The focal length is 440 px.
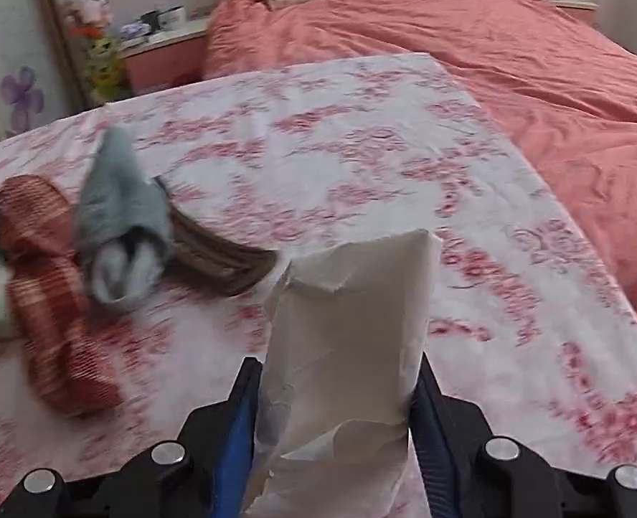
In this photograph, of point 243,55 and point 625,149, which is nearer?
point 625,149

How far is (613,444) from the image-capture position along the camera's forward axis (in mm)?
122

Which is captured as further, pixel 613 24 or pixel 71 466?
pixel 613 24

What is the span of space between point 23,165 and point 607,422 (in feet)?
1.493

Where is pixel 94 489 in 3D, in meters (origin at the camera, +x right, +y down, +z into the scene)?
(-0.043, 0.044, 0.069)

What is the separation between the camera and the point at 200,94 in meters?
0.373

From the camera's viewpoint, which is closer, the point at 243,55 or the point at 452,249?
the point at 452,249

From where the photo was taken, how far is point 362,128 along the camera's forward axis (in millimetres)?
292

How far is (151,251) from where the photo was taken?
0.194m

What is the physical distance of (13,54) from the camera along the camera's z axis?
4.561 feet

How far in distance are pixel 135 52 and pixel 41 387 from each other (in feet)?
6.257

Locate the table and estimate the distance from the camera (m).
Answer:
(516, 250), 0.195 m

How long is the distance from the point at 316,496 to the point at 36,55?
222.7 centimetres

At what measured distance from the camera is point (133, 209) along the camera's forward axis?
19.1 centimetres

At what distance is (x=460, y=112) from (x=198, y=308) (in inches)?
9.02

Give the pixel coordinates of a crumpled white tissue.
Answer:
(348, 336)

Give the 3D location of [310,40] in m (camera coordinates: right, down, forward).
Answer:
(-0.031, -0.681, 1.266)

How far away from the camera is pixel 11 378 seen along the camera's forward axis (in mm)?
171

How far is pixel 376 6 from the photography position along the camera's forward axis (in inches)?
60.64
